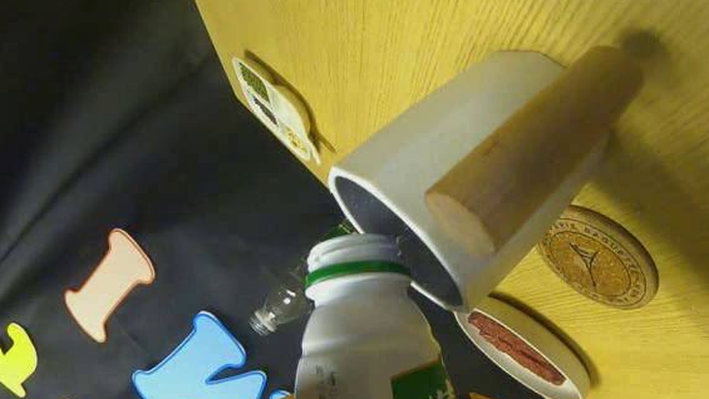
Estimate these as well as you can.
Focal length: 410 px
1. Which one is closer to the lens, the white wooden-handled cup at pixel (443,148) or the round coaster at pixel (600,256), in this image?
the white wooden-handled cup
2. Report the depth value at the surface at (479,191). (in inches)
approx. 3.1 inches
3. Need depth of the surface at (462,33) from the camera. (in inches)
approx. 6.4 inches
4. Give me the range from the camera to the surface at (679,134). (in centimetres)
approx. 10.4 centimetres
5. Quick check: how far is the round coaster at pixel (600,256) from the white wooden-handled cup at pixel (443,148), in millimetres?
approx. 128 millimetres
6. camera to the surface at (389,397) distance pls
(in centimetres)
approx. 10.0 centimetres
